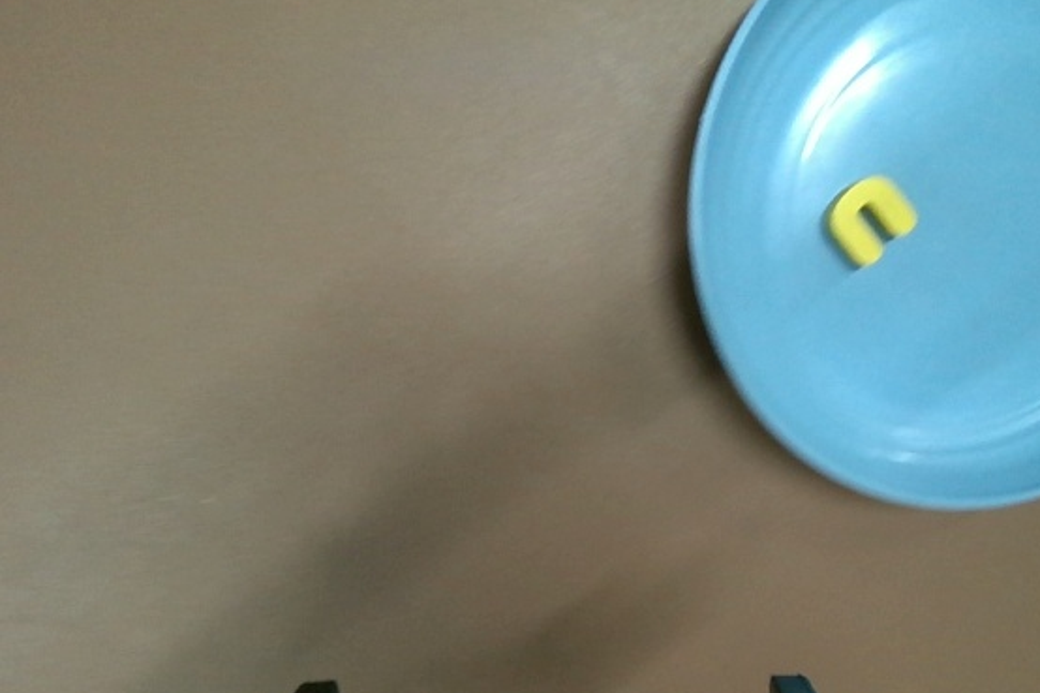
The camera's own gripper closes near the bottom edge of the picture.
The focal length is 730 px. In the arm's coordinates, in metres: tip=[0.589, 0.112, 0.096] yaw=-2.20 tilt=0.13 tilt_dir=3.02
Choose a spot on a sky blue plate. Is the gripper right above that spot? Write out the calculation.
Sky blue plate: at (977, 382)
Spot straight below the gripper: (554, 527)
Error right in the image ≈ 0.152 m
Error up in the image ≈ 0.050 m
Image right, in the arm's axes = (cos(yaw), sin(yaw)) = (cos(-2.20), sin(-2.20)) = (-0.589, -0.808)
Image up, in the arm's axes = (-sin(yaw), cos(yaw)) = (0.808, -0.589)
Move = error right × image right + error up × image up = 0.152 × (-0.589, -0.808) + 0.050 × (0.808, -0.589) = (-0.049, -0.152) m
Target = tip + move = (0.589, 0.112) + (-0.049, -0.152) = (0.540, -0.040) m
Length of the move = √((-0.049)² + (-0.152)²) = 0.160 m
Lined up (within 0.02 m)? 0.160 ≥ 0.02, so no
